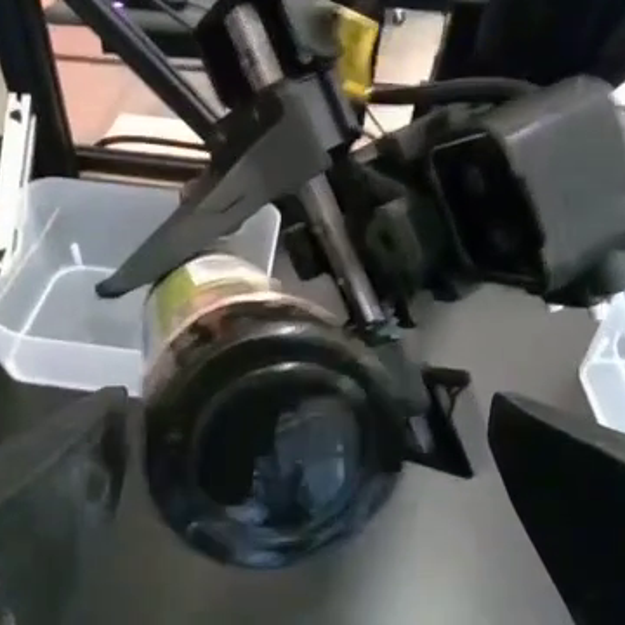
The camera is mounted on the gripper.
The lateral offset of the dark lid at pixel (275, 453) from the gripper fingertips is 0.8 cm left.
